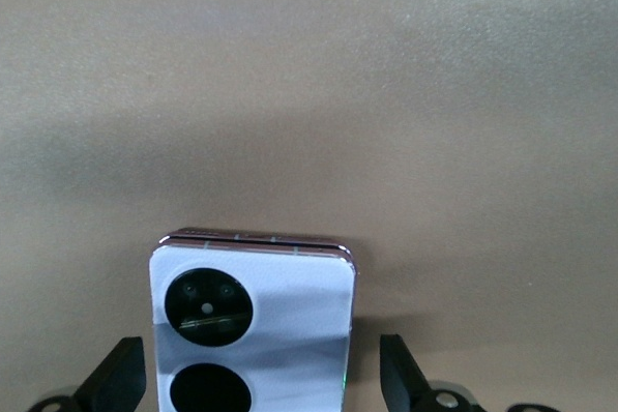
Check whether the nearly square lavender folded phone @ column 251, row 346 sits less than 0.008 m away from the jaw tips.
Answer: No.
